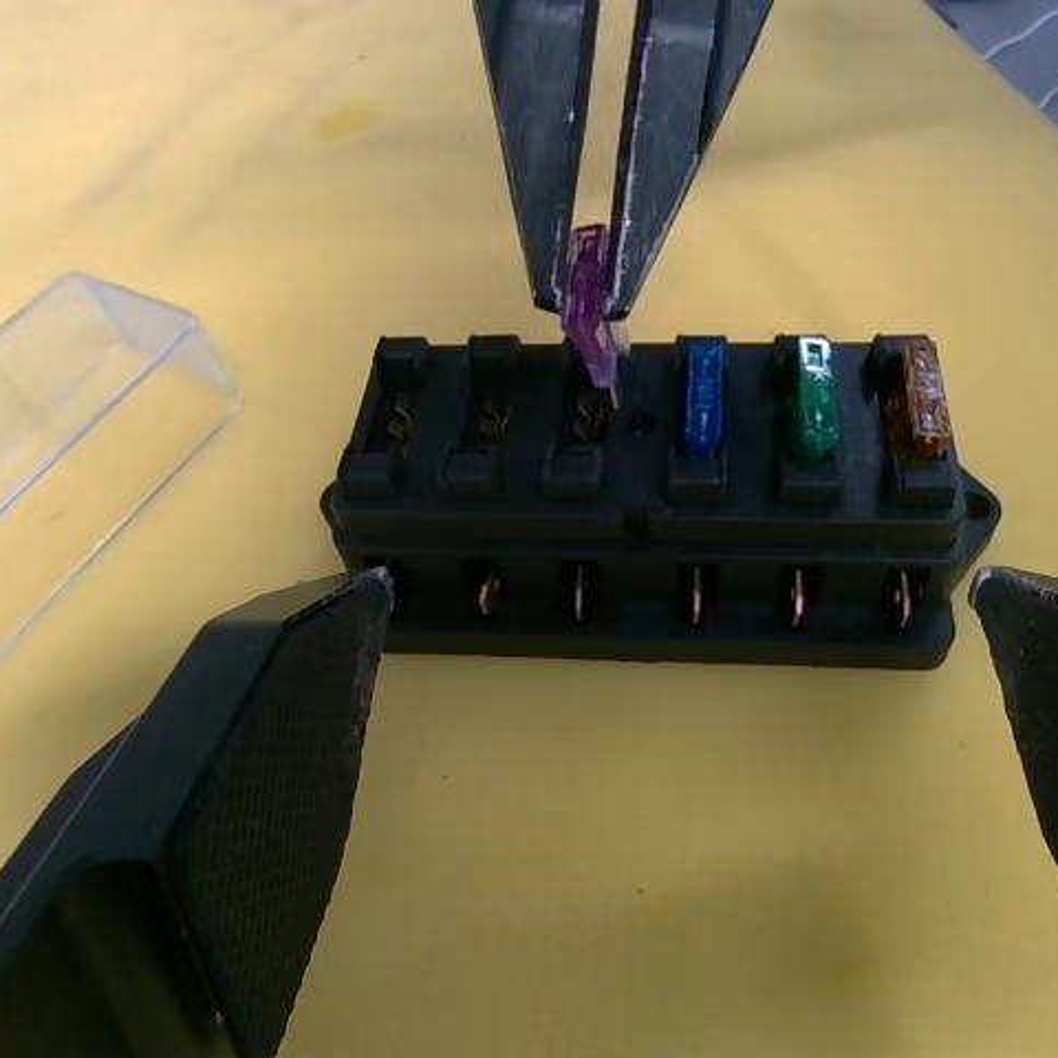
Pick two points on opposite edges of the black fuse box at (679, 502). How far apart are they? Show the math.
Actual size: about 11.3 cm
Edge pixels: (322, 502), (997, 502)
Size in the image = 997 - 322 = 675 px
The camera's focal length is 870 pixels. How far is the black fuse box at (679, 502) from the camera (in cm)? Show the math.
Depth = focal length * actual size / size in the image = 870 * 11.3 / 675 = 14.6 cm
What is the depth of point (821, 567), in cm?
13.4
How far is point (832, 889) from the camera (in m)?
0.120
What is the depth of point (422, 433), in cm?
14.4
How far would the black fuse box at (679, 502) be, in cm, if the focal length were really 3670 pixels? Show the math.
Depth = focal length * actual size / size in the image = 3670 * 11.3 / 675 = 61.4 cm
